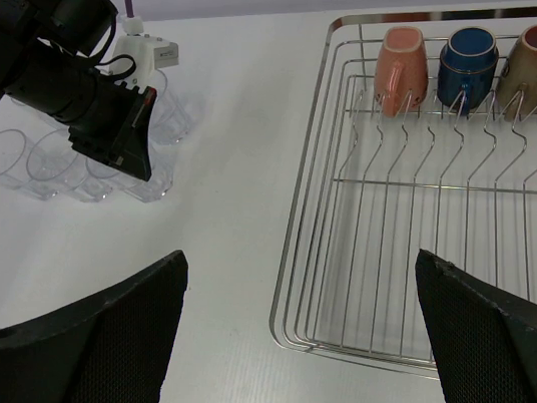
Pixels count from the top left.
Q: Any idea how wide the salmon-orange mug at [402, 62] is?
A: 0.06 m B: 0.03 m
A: A: 0.06 m
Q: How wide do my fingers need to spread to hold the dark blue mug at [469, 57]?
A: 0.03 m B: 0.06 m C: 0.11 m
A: B: 0.06 m
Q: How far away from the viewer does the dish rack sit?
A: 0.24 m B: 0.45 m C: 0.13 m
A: B: 0.45 m
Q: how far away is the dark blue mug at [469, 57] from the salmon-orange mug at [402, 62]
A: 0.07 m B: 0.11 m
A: A: 0.07 m
